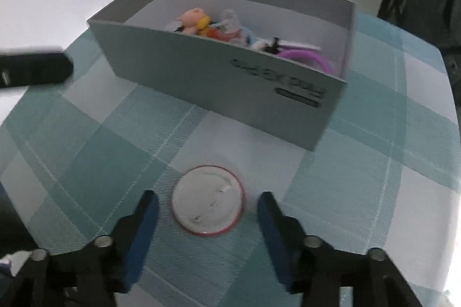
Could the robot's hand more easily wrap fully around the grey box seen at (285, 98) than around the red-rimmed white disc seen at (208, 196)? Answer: No
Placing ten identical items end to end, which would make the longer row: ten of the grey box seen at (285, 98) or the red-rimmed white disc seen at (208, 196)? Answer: The grey box
